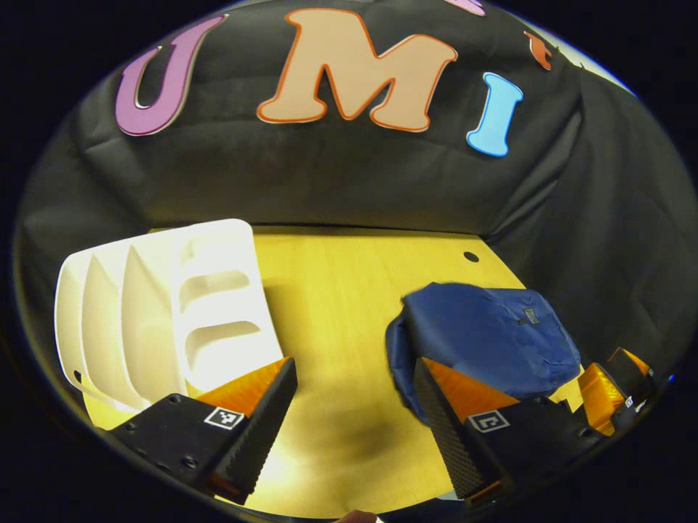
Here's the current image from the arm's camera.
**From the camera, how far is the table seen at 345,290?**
I'd say 18.5 inches.

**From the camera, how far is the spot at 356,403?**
I'd say 11.3 inches.

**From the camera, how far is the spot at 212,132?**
I'd say 12.7 inches.

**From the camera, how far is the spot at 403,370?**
I'd say 12.6 inches.

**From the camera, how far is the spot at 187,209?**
I'd say 19.1 inches.

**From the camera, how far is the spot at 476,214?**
I'd say 24.8 inches.

